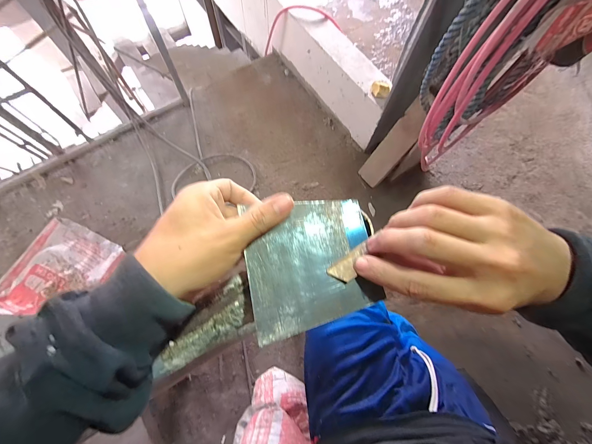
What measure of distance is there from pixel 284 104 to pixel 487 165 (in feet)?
4.304

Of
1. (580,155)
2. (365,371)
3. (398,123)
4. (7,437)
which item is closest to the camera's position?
(7,437)

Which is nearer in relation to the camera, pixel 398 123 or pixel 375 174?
pixel 398 123

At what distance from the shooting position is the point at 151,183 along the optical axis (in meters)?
1.553

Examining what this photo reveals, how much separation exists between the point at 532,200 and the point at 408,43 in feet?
3.838

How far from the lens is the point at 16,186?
56.05 inches

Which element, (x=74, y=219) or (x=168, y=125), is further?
(x=168, y=125)

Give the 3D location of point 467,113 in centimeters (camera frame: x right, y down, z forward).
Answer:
(52.7, -33.4, 81.6)

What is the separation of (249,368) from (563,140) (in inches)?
87.33

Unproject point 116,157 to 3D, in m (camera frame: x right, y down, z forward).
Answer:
(-1.051, -0.380, 1.552)

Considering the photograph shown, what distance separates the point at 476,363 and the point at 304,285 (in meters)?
1.514

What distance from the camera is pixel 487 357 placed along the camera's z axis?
4.110ft

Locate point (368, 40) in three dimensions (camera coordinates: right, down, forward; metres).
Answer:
(0.525, -1.316, 1.924)

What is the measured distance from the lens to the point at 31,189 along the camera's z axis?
1452mm

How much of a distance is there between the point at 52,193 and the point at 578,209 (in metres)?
2.920

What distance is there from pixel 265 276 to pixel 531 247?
0.574ft

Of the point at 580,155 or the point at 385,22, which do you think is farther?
the point at 385,22

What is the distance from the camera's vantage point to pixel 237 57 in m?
2.004

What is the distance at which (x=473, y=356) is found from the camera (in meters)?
1.280

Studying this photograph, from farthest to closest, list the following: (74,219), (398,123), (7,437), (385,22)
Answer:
(385,22) → (74,219) → (398,123) → (7,437)

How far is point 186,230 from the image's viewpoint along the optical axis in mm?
171

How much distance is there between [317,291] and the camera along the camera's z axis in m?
0.198

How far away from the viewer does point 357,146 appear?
160.6cm
